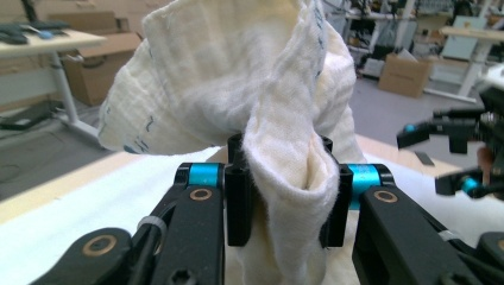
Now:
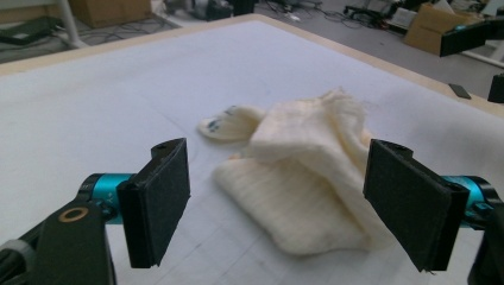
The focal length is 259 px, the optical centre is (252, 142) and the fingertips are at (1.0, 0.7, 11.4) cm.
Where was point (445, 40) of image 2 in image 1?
[399, 140]
